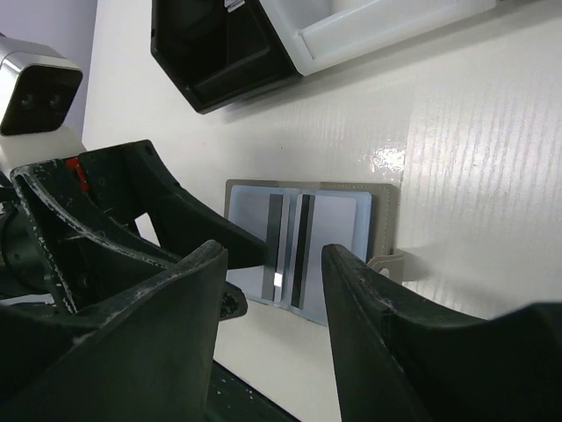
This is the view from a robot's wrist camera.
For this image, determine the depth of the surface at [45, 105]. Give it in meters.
Estimated at 0.190 m.
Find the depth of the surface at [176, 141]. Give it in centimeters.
40.0 cm, roughly.
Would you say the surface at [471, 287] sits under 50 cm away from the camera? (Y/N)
Y.
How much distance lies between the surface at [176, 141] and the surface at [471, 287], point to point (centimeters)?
Estimated: 33.1 cm.
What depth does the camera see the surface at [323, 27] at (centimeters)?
I'd estimate 21.5 cm.
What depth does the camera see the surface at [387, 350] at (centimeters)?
It's about 6.3 cm away.
